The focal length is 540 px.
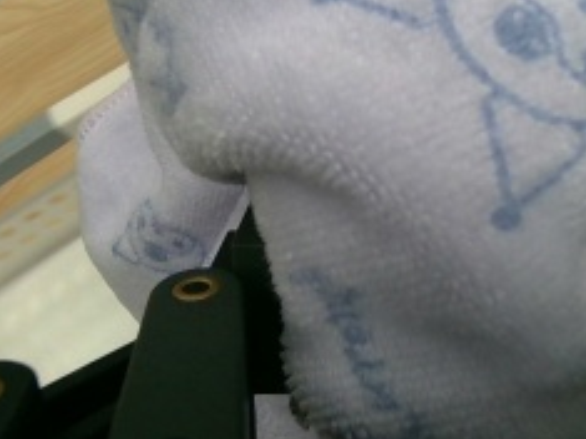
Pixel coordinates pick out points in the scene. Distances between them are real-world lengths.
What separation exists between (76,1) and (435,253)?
0.356 m

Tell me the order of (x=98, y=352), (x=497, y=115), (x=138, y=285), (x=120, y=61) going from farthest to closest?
(x=120, y=61)
(x=98, y=352)
(x=138, y=285)
(x=497, y=115)

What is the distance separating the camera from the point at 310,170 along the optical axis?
61 millimetres

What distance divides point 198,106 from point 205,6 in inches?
0.47

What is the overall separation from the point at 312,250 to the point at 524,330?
0.027m

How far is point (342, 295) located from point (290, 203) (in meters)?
0.013

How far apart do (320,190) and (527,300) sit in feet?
0.088

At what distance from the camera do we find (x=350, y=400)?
0.070 m

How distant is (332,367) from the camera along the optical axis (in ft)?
0.232

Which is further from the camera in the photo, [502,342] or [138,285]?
[138,285]

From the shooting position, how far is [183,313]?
0.073m

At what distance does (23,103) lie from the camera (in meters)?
0.341

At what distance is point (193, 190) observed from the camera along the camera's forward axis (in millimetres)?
124

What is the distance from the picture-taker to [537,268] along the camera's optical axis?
59 millimetres

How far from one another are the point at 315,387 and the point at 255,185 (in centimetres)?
2.8

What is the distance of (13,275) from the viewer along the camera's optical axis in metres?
0.322

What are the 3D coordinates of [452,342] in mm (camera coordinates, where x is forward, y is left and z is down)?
(64, -19, 15)

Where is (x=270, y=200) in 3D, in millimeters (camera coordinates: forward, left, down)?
(68, 3, -2)

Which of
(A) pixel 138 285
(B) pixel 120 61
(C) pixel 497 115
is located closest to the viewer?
(C) pixel 497 115

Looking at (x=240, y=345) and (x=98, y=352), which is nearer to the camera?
(x=240, y=345)

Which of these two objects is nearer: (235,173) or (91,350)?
(235,173)

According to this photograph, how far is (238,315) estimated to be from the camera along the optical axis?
0.071 metres

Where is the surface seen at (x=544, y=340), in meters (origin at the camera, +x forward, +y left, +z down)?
(0.062, -0.030, 0.014)
